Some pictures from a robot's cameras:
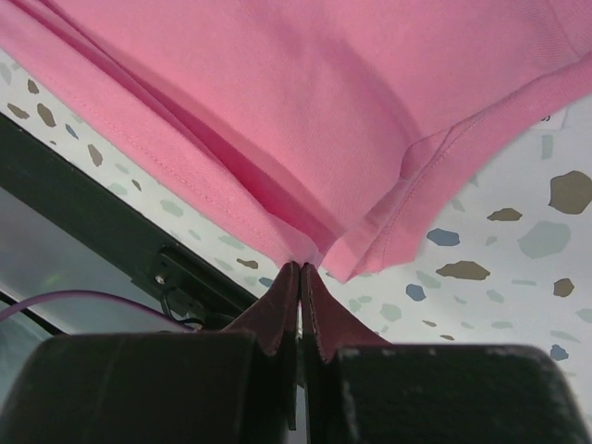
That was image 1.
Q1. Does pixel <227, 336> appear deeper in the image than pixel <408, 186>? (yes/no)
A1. No

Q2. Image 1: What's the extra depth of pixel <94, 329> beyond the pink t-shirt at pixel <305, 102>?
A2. 41.4 centimetres

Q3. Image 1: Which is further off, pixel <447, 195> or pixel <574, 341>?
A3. Pixel <574, 341>

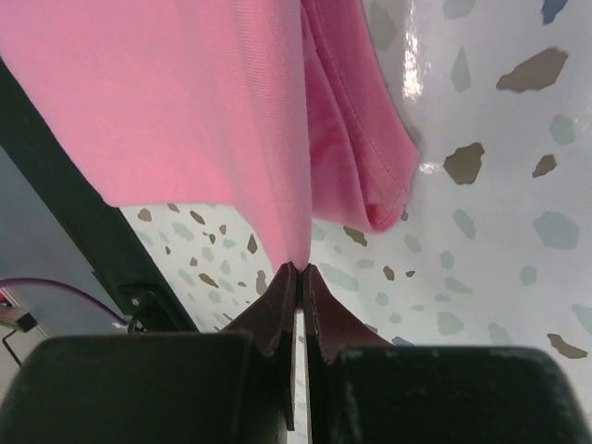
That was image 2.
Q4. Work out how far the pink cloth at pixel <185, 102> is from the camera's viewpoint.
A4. 18.7 centimetres

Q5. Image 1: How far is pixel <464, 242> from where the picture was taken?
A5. 18.3 centimetres

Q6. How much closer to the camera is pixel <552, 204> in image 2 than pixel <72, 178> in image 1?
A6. 14.9 centimetres

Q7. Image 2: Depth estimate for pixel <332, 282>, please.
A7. 23.5 centimetres

